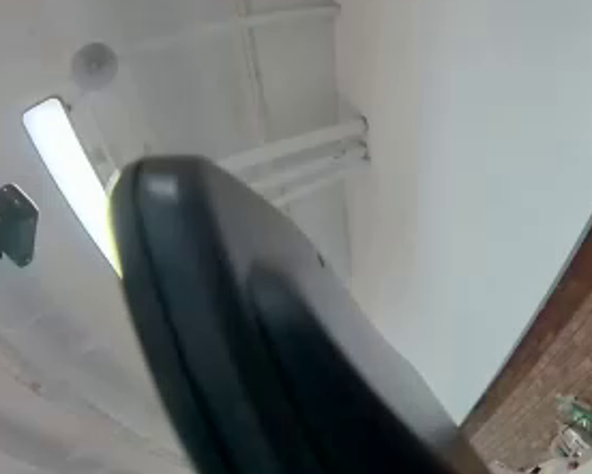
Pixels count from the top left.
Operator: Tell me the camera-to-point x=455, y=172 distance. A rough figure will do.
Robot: 1.3 metres
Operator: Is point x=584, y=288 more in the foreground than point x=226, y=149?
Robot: Yes
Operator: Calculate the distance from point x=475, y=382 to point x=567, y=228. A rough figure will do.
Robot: 1.3 metres
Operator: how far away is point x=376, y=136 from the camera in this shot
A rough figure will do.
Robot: 1.8 metres
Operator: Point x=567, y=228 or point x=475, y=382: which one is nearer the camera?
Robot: Point x=567, y=228
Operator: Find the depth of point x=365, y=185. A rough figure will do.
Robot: 2.1 metres
